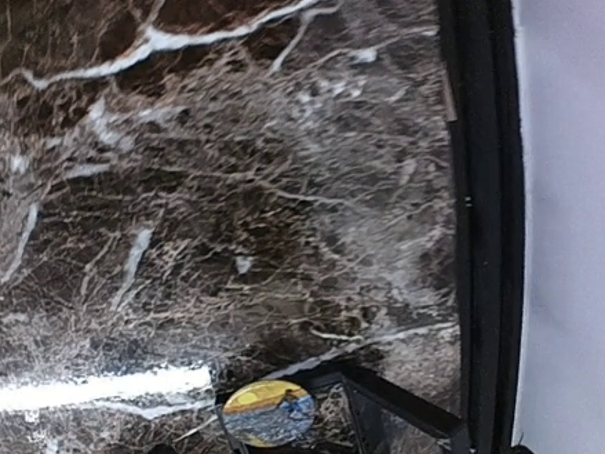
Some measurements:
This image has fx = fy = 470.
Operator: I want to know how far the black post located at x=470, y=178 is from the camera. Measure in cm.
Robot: 24.0
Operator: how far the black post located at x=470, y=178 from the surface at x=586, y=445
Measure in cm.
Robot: 18.4
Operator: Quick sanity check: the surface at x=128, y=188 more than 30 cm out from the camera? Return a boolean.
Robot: false
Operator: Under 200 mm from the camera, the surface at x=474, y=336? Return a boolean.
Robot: false
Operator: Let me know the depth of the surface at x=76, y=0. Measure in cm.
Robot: 17.0
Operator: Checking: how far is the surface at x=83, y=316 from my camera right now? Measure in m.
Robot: 0.200
